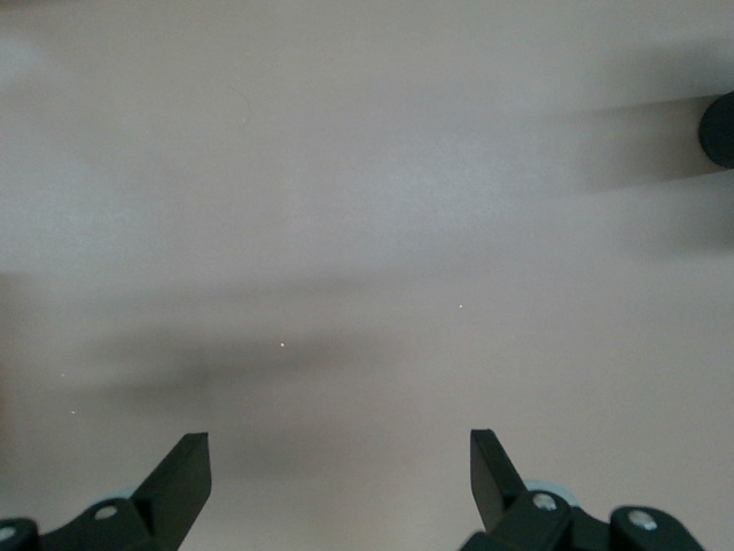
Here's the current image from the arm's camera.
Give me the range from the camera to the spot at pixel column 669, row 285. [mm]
577
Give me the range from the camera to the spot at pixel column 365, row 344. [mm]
598
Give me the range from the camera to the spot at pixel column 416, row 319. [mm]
592
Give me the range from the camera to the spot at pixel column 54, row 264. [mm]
594
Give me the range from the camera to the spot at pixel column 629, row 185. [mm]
563
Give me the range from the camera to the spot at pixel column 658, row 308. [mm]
581
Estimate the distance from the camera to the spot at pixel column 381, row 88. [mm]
557
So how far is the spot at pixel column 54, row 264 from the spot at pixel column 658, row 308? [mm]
811
